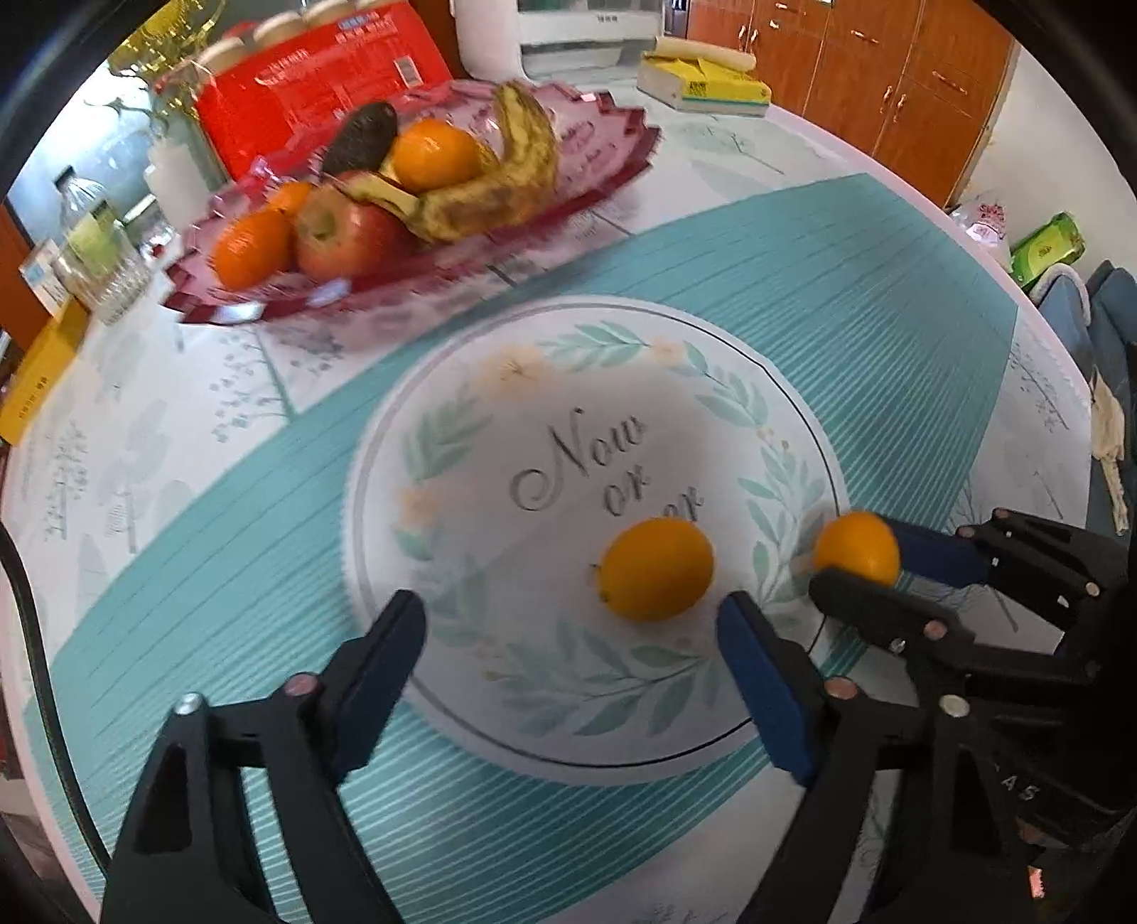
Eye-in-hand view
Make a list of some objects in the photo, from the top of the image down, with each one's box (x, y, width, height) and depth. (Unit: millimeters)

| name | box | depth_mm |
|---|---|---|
| red fruit bowl | [163, 80, 497, 244] | 189 |
| yellow banana | [408, 83, 150, 159] | 177 |
| red apple | [296, 186, 121, 96] | 152 |

